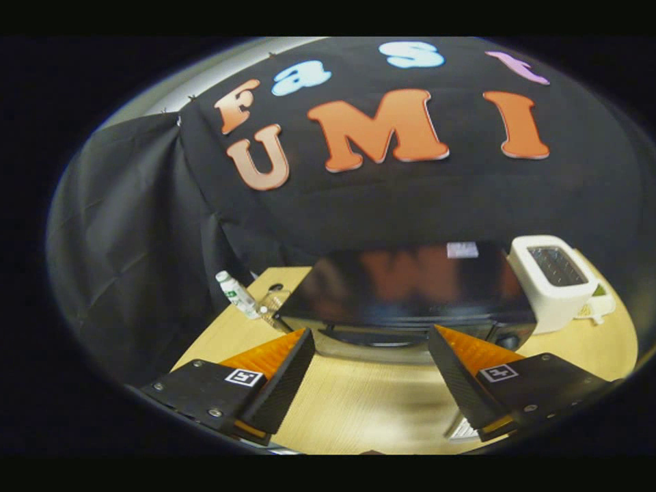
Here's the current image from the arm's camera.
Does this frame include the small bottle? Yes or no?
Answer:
yes
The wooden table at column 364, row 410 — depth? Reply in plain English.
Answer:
Maybe 282 millimeters.
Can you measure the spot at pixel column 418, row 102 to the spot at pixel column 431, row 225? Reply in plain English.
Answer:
They're about 359 millimeters apart.
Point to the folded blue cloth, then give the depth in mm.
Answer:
There isn't a folded blue cloth in this view.
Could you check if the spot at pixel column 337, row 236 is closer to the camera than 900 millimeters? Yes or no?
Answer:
yes
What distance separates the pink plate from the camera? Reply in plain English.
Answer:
I don't see a pink plate.
